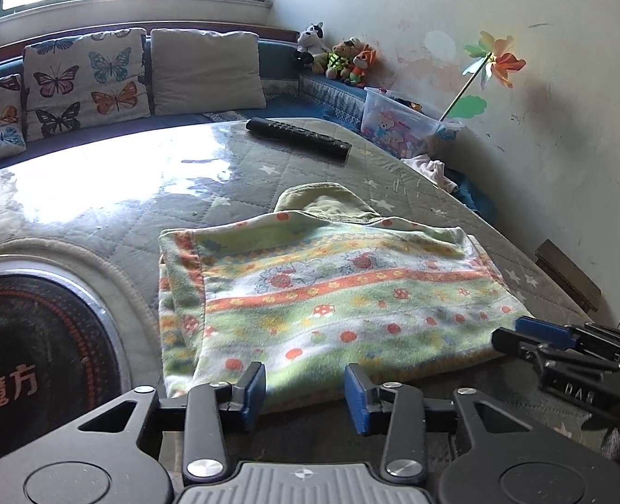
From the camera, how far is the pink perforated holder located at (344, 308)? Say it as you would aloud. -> Not visible
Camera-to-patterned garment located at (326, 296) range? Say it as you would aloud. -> Two hundred twenty-eight millimetres
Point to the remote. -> (298, 140)
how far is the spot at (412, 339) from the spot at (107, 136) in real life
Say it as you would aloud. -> One thousand four hundred eleven millimetres
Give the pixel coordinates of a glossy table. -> (88, 180)
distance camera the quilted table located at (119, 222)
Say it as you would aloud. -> Two hundred seventy-five millimetres
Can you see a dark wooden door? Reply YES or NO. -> NO
